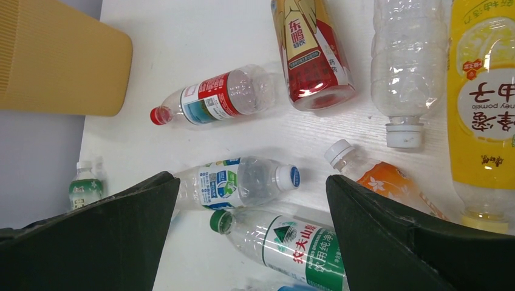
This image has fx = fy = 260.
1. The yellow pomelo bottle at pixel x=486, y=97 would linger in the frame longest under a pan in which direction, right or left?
Right
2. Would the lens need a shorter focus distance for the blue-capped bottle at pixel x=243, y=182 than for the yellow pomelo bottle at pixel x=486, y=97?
No
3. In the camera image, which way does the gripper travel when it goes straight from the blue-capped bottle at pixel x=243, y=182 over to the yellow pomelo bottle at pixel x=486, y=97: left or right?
Right
